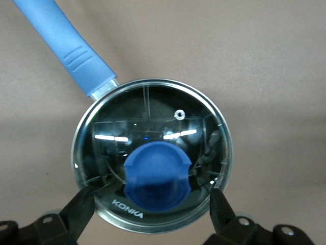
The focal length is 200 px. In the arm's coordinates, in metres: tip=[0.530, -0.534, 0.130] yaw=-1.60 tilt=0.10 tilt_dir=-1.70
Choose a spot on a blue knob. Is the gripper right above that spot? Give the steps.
Blue knob: at (158, 176)
Spot straight below the gripper: (151, 198)
Error right in the image ≈ 0.007 m
Error up in the image ≈ 0.017 m
Image right, in the arm's axes = (cos(yaw), sin(yaw)) = (cos(-1.60), sin(-1.60)) = (-0.029, -1.000)
Image up, in the arm's axes = (-sin(yaw), cos(yaw)) = (1.000, -0.029)
Move = error right * image right + error up * image up = 0.007 * (-0.029, -1.000) + 0.017 * (1.000, -0.029) = (0.017, -0.007) m
Goal = tip + move = (0.530, -0.534) + (0.017, -0.007) = (0.547, -0.541) m
Length of the move = sqrt(0.017^2 + (-0.007)^2) = 0.018 m
Lined up (within 0.02 m)? 0.018 < 0.02, so yes
